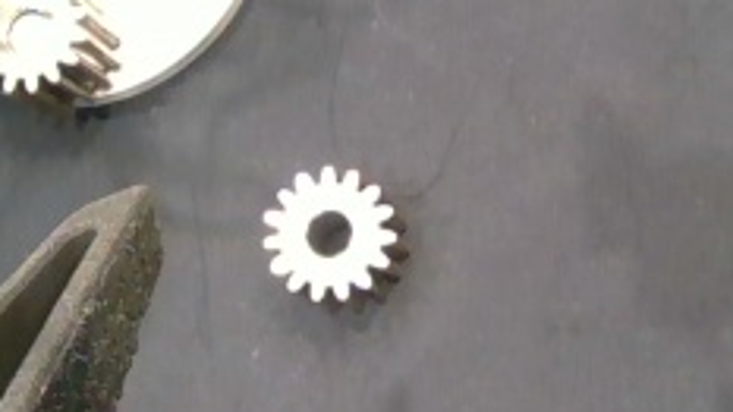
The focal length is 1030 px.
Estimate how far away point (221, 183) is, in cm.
34.8
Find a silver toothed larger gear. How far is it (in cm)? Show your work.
Pixel: (335, 228)
Edge pixels: (265, 247), (399, 223)
Size in the image = sqrt((399 - 265)^2 + (247 - 223)^2) = 136 px
Real size ≈ 4.2 cm
Distance from the camera = focal length * real size / size in the image = 1030 * 4.2 / 136 = 31.8 cm
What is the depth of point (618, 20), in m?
0.34
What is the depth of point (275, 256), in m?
0.34
